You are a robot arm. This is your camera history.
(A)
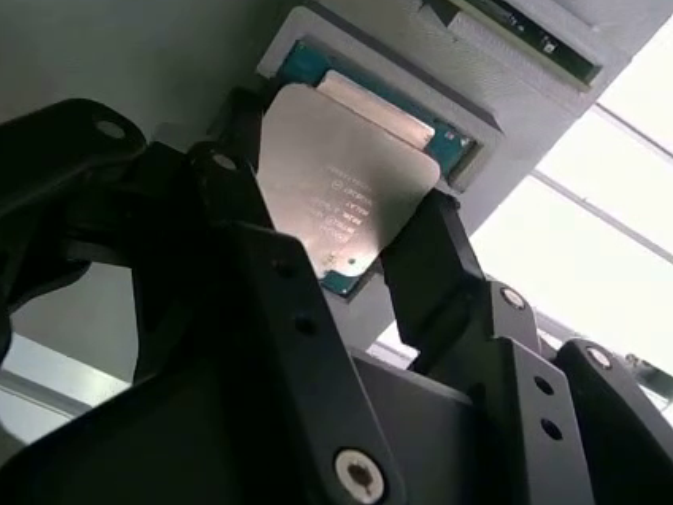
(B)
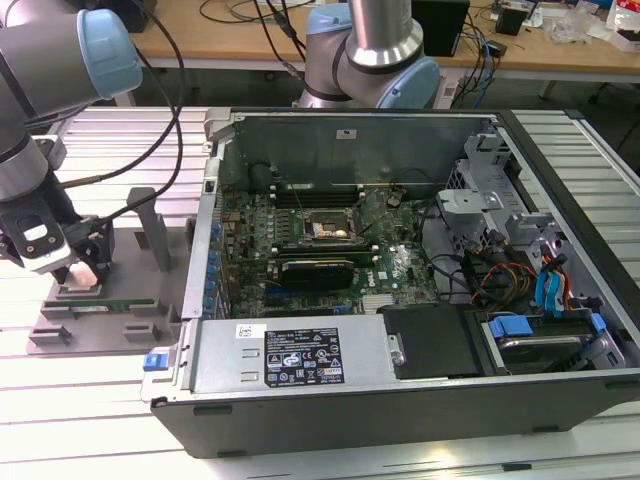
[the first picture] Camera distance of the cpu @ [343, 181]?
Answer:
around 14.3 centimetres
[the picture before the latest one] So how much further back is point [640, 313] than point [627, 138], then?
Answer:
around 3.4 centimetres
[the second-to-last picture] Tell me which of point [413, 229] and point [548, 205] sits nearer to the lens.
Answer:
point [413, 229]
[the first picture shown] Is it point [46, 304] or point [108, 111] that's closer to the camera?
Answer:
point [108, 111]
